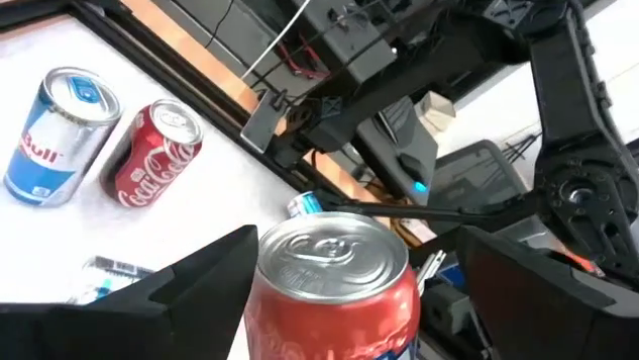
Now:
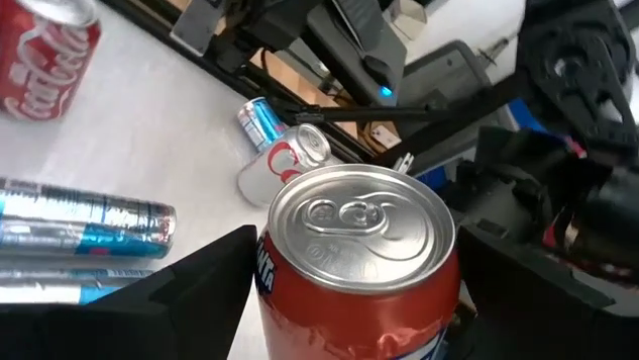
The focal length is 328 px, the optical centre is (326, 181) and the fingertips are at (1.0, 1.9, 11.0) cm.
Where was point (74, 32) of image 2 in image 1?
[185, 148]
